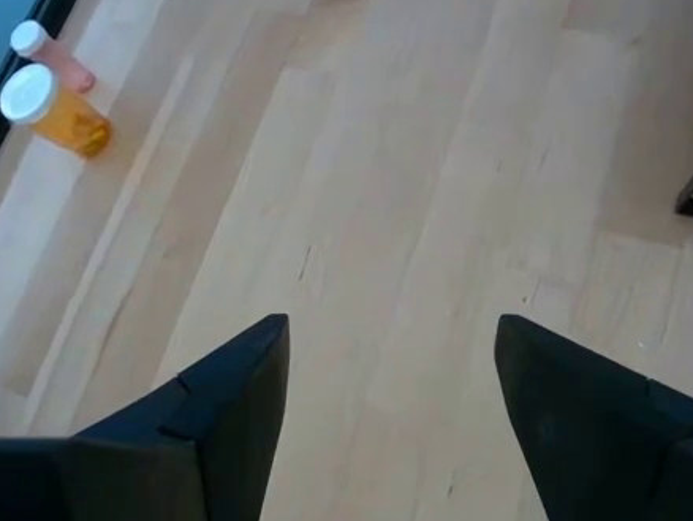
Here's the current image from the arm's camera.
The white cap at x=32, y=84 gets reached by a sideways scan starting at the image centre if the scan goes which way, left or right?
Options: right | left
left
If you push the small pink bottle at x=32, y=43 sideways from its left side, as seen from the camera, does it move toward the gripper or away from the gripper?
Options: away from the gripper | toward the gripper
toward the gripper
